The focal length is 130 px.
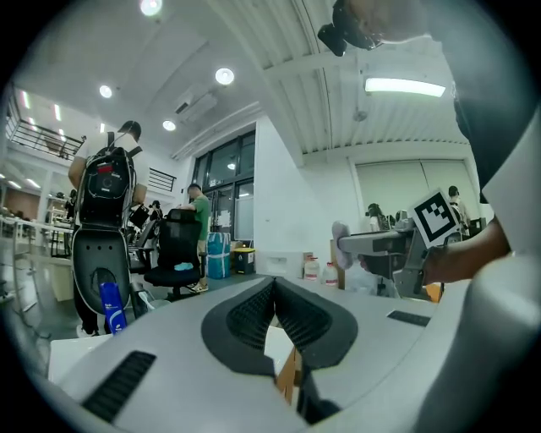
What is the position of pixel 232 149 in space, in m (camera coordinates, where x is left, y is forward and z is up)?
(1.418, 4.188, 2.376)

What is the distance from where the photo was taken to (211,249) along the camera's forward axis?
219.6 centimetres

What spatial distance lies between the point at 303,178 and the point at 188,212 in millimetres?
2222

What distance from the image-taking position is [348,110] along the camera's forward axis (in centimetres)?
137.6

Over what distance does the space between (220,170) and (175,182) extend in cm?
252.5

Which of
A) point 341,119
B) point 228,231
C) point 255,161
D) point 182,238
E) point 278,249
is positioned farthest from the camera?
point 228,231

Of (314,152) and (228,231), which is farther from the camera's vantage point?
(228,231)

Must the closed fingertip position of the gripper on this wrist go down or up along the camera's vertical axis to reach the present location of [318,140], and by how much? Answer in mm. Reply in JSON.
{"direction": "up", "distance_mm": 1490}

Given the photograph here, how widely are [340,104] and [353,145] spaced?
3.766 feet

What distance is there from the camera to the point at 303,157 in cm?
254.2

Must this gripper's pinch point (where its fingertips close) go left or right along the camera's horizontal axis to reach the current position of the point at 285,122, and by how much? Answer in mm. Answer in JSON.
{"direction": "right", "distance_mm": 186}

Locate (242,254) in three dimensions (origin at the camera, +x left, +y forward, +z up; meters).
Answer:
(0.608, 2.547, -0.826)

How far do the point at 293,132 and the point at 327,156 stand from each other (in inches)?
37.05

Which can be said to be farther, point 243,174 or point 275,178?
point 243,174

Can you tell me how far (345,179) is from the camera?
2254 mm

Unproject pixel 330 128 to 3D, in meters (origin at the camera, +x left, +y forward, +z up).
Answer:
(-0.974, 1.776, 1.453)

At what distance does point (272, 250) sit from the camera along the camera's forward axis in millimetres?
2679

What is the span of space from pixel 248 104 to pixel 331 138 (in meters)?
3.034

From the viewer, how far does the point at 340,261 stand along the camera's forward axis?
21.6 centimetres

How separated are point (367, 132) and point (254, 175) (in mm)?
2618

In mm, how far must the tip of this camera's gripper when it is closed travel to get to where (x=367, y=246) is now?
157

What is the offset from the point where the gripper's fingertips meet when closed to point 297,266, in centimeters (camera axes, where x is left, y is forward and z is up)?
(-46.8, 214.6, -90.8)

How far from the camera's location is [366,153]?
2.078 m

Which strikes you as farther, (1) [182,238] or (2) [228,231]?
(2) [228,231]

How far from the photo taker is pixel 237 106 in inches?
136.04

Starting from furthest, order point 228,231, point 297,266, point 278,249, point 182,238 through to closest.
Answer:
1. point 228,231
2. point 278,249
3. point 297,266
4. point 182,238

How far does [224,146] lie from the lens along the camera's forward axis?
14.316 feet
